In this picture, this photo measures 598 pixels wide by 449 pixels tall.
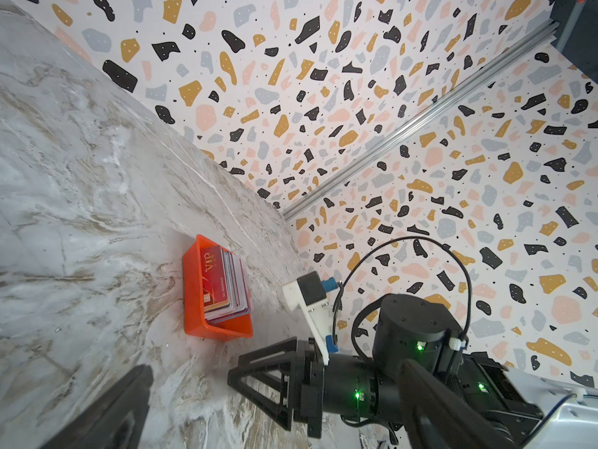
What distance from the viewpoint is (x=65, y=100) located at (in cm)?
30.8

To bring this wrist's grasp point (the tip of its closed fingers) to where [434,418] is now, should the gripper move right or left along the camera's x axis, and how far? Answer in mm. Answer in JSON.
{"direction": "right", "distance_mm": 50}

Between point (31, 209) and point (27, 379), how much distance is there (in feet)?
0.45

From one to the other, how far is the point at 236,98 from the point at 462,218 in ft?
2.32

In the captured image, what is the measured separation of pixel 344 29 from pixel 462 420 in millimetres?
670

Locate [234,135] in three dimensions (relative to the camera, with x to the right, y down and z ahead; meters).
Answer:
(-0.173, -0.216, 0.654)

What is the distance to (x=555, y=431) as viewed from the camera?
24.9cm

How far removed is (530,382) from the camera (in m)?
0.29

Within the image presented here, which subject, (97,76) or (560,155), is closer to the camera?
(97,76)

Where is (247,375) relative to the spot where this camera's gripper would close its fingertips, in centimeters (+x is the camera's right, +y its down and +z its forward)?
(-4.6, 9.8, 17.2)

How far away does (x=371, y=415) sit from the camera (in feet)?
0.85

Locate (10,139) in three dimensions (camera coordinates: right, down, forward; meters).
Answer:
(-0.283, -0.079, 0.222)

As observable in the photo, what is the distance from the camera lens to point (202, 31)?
46.2cm

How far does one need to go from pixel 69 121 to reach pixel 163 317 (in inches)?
10.25

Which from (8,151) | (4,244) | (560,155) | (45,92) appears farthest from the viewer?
(560,155)

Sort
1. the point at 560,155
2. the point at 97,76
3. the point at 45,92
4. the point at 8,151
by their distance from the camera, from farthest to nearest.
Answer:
1. the point at 560,155
2. the point at 97,76
3. the point at 45,92
4. the point at 8,151

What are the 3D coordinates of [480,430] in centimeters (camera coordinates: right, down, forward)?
(4.5, 4.8, 6.6)

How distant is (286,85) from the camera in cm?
61.2

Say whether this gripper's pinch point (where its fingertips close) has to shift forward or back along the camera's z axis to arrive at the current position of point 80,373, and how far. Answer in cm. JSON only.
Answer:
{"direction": "forward", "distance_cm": 8.8}

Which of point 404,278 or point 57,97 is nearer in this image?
point 57,97

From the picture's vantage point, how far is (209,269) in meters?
0.33

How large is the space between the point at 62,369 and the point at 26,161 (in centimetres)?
19.3

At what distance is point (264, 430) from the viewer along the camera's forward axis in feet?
1.06

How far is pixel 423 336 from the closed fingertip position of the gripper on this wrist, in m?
0.18

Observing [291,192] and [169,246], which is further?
[291,192]

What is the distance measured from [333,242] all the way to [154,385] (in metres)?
0.75

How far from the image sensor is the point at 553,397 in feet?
0.90
